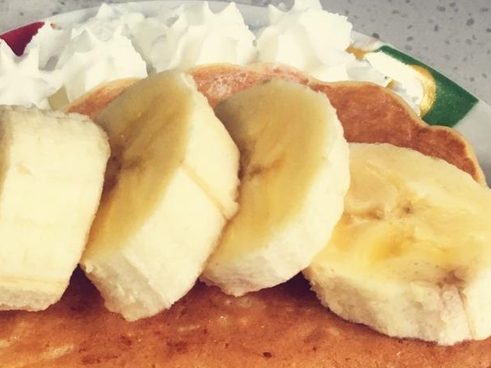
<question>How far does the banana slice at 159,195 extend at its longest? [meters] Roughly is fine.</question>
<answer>0.04m.</answer>
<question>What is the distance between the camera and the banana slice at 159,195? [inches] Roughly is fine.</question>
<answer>7in.</answer>
